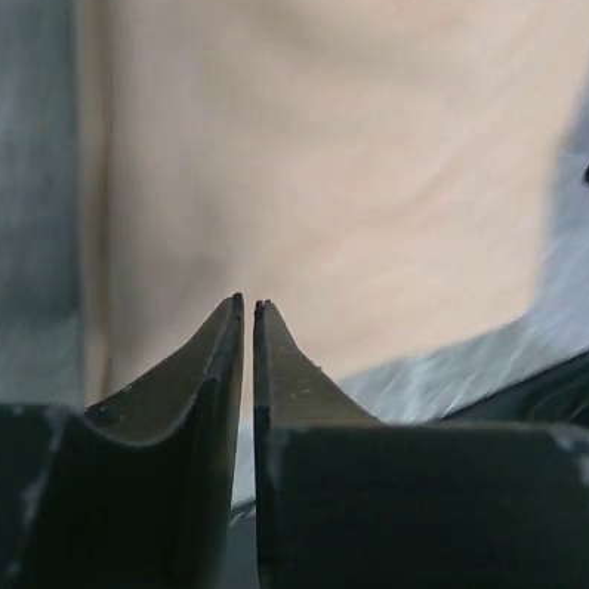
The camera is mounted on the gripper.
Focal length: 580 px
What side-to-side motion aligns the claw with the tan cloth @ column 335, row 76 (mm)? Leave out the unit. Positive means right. 26
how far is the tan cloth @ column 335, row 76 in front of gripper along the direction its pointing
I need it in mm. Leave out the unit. 81
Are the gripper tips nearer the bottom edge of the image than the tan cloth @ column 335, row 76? yes
